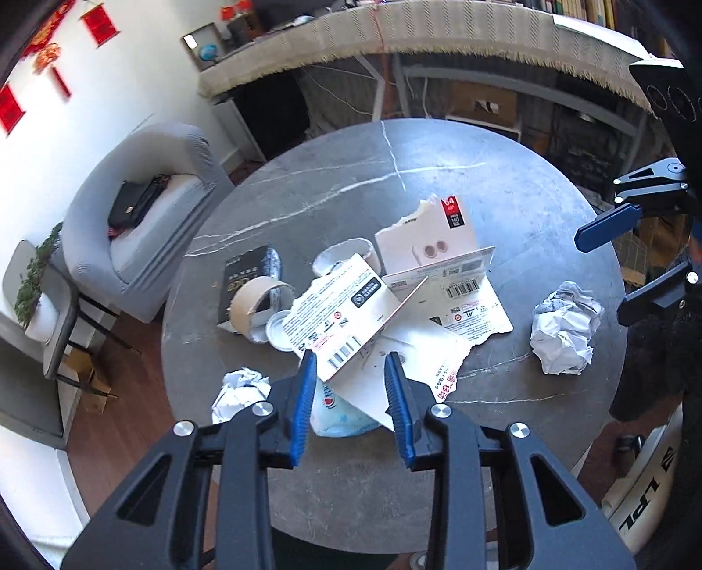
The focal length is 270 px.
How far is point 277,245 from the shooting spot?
26.0 centimetres

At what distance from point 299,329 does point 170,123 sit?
45.04 inches

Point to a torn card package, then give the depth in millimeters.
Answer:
(337, 315), 166 millimeters

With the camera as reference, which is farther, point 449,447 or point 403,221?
point 403,221

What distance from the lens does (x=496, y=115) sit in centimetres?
81.5

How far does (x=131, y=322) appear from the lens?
1087mm

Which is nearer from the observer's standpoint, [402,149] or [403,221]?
[403,221]

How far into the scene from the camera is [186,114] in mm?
1075

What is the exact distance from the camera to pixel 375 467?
14.1 centimetres

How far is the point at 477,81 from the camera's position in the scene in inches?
27.42

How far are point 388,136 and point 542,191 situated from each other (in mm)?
207

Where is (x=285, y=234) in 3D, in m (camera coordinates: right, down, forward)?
(-0.064, -0.056, 0.265)

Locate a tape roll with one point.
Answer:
[258, 307]

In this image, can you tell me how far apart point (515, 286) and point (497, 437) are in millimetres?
141

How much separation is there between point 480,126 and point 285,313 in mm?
1105

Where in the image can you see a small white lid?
(278, 328)

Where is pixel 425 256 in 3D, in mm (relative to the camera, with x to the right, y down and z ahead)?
(56, -25, 191)

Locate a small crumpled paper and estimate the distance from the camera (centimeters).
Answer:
(238, 392), 15.2 centimeters

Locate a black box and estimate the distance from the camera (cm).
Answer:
[245, 272], 21.8 cm

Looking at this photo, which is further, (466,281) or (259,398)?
(466,281)

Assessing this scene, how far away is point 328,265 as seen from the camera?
21.0 cm

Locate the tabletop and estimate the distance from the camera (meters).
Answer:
[351, 175], 0.288 meters

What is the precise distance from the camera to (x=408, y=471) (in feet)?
0.443
